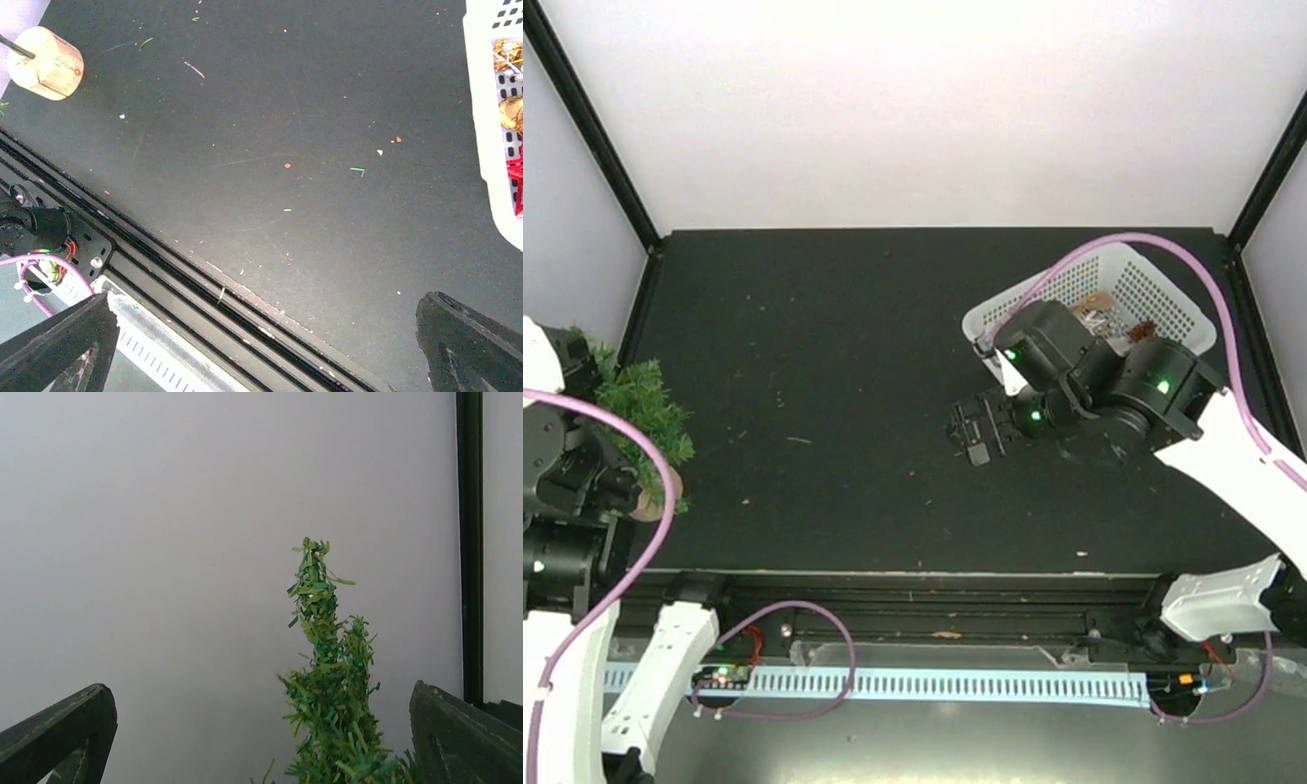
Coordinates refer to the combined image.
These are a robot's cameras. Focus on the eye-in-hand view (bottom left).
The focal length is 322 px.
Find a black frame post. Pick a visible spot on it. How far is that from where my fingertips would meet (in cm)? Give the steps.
Where the fingertips would meet: pixel (264, 701), depth ~ 9.6 cm
Black frame post: pixel (469, 539), depth ~ 57.8 cm
Forward = object depth - fingertip depth = 57.8 - 9.6 = 48.2 cm
Right of the fingertips ~ 37.6 cm
Down from the fingertips ~ -12.5 cm
Straight-line distance = sqrt(forward**2 + right**2 + down**2) = sqrt(48.2**2 + 37.6**2 + (-12.5)**2) = 62.4 cm
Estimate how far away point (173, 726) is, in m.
0.28
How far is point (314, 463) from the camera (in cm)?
34.6
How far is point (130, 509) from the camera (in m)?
0.24
